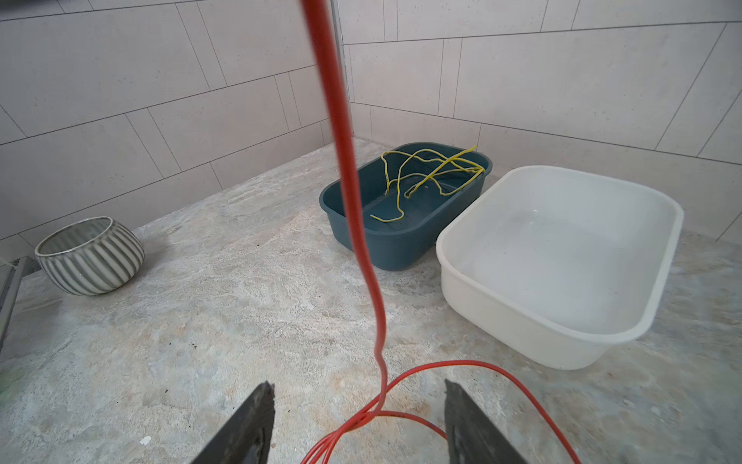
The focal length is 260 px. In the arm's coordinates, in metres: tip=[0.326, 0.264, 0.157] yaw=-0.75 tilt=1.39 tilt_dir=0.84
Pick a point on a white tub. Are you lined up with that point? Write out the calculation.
White tub: at (555, 255)
Spot straight below the gripper: below the image
Error right in the image ≈ 0.231 m
Error up in the image ≈ 0.201 m
Image right, in the arm's axes = (cos(yaw), sin(yaw)) = (cos(-0.75), sin(-0.75)) = (0.732, -0.682)
Image up, in the arm's axes = (-sin(yaw), cos(yaw)) = (0.682, 0.732)
Move = error right × image right + error up × image up = 0.231 × (0.732, -0.682) + 0.201 × (0.682, 0.732) = (0.306, -0.010) m
Goal = tip + move = (0.326, 0.264) + (0.306, -0.010) = (0.632, 0.254) m
Distance to move = √(0.306² + (-0.010)²) = 0.306 m
Lined up (within 0.02 m)? 0.306 ≥ 0.02, so no
